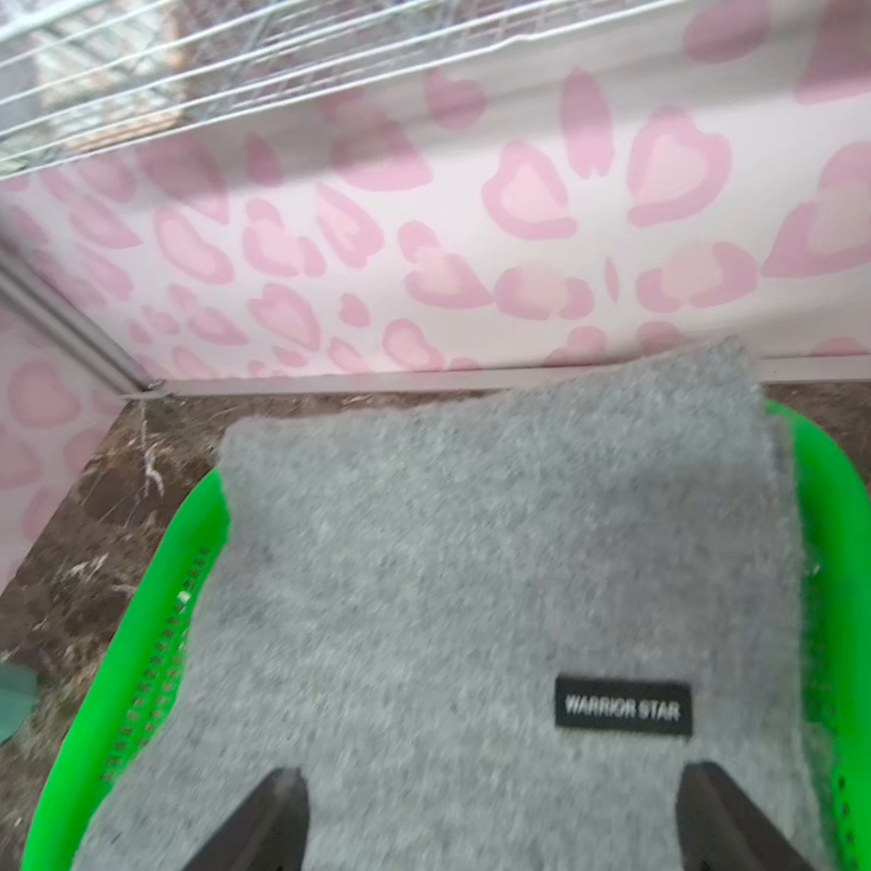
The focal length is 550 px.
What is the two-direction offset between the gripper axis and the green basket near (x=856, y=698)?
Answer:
right 4.8 inches, down 2.0 inches
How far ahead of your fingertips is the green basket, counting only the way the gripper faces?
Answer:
2.8 inches
